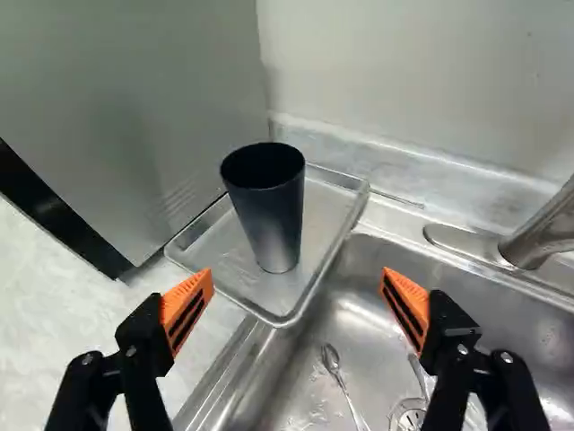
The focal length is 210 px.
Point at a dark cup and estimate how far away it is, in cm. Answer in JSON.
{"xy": [265, 216], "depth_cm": 22.1}
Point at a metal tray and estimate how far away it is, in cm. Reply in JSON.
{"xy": [235, 270], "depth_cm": 32.2}
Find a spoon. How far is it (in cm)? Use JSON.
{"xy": [332, 360], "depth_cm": 42.3}
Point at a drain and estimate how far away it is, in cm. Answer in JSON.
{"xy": [412, 418], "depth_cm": 37.4}
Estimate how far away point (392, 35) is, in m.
0.305
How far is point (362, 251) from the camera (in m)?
0.394
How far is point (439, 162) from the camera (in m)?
0.367
